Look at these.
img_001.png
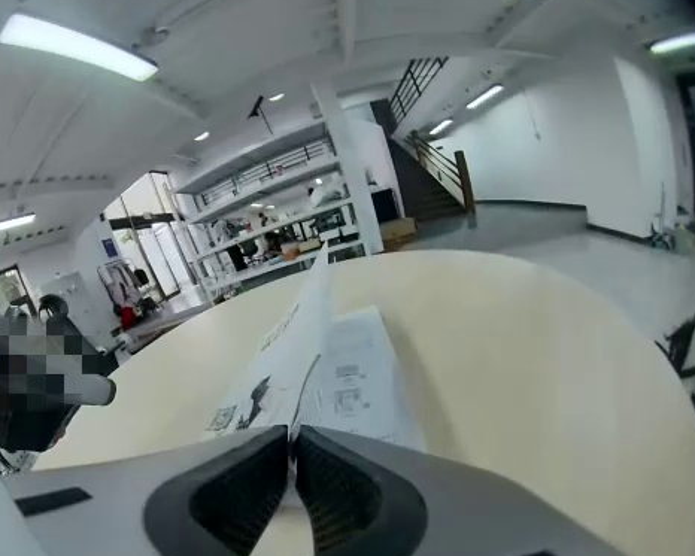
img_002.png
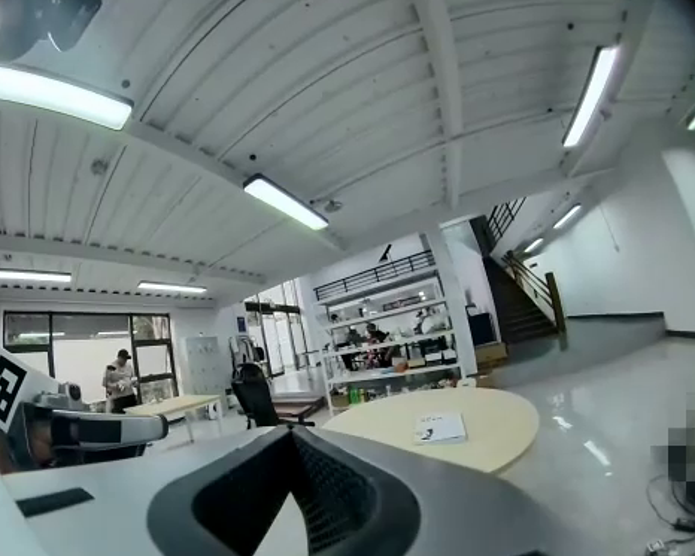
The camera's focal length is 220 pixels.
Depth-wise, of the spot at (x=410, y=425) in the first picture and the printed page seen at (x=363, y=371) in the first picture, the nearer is the spot at (x=410, y=425) in the first picture.
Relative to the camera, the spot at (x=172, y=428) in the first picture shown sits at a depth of 163 mm.
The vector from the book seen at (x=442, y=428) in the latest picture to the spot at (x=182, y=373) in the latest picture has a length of 5085 mm.
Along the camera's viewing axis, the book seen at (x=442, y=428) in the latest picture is 763 mm out.
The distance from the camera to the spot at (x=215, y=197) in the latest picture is 2085 mm.
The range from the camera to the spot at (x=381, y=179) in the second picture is 2729 mm.
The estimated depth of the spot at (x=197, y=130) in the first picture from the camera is 2381 mm.
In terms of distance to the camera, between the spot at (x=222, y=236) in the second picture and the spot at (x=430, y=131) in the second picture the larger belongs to the spot at (x=222, y=236) in the second picture.
